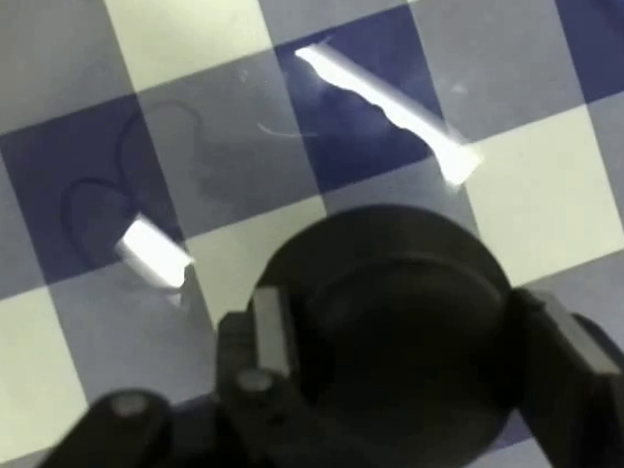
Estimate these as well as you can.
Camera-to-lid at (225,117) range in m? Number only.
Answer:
0.228
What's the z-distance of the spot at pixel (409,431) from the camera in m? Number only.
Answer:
0.160
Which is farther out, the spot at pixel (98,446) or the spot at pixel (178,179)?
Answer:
spot at pixel (178,179)
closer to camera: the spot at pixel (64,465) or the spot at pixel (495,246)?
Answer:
spot at pixel (64,465)
